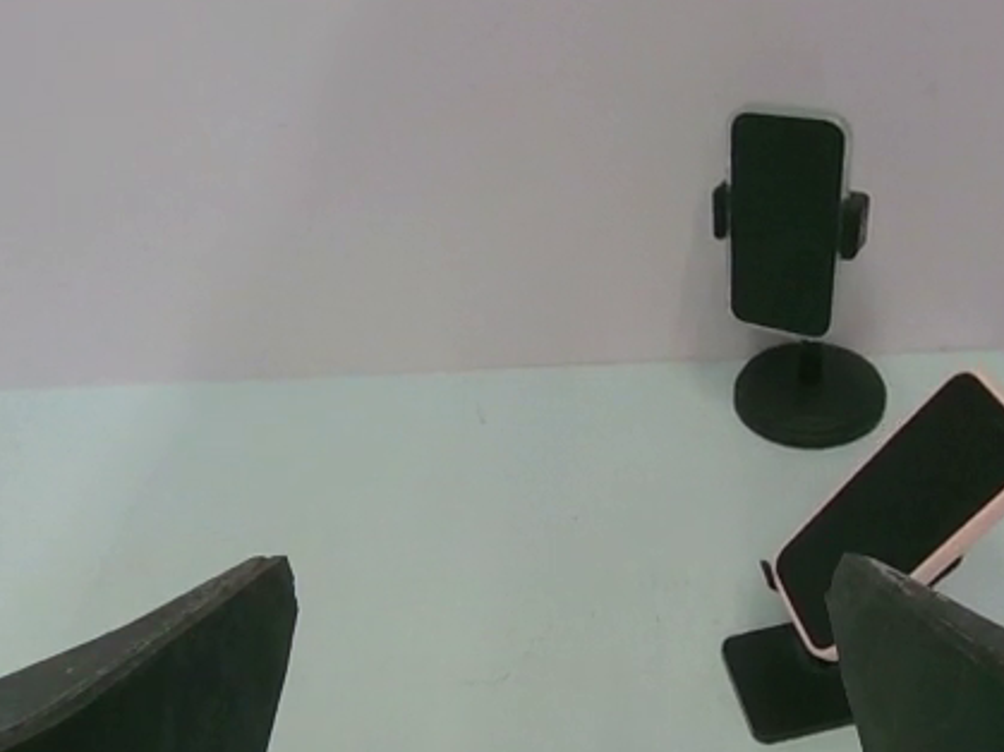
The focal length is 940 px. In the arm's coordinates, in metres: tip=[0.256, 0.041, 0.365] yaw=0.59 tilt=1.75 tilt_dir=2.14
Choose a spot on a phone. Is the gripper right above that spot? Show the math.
Phone: at (969, 456)
Where the gripper would land: below the picture
Gap right in the picture ~ 0.163 m
Gap up in the picture ~ 0.223 m
Picture right, in the arm's axes = (cos(yaw), sin(yaw)) = (cos(0.59), sin(0.59)) = (0.831, 0.556)
Picture up, in the arm's axes = (-sin(yaw), cos(yaw)) = (-0.556, 0.831)
Move = gap right * picture right + gap up * picture up = 0.163 * (0.831, 0.556) + 0.223 * (-0.556, 0.831) = (0.011, 0.276) m
Target = tip + move = (0.256, 0.041) + (0.011, 0.276) = (0.267, 0.317) m
Distance to move = sqrt(0.011**2 + 0.276**2) = 0.276 m
Lined up (within 0.02 m)? 0.276 >= 0.02, so no
